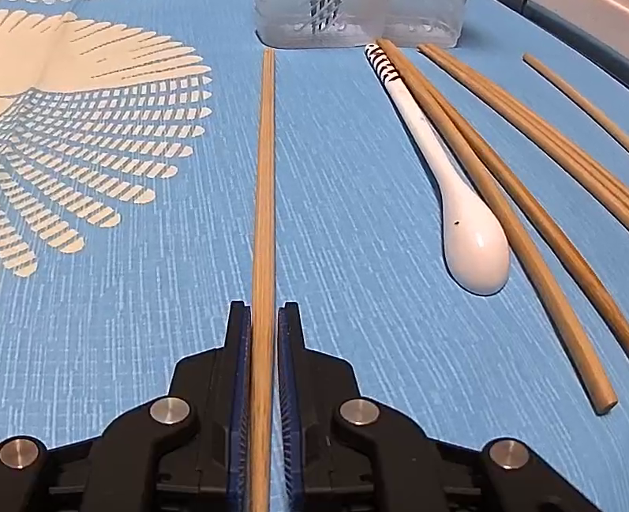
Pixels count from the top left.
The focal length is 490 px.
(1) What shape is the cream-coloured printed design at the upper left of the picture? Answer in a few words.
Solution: Like an open fan
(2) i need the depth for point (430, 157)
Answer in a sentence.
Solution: Point (430, 157) sits about 18.9cm away.
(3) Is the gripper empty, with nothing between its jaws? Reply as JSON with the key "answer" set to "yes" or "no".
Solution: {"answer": "no"}
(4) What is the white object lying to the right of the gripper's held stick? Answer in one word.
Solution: Spoon
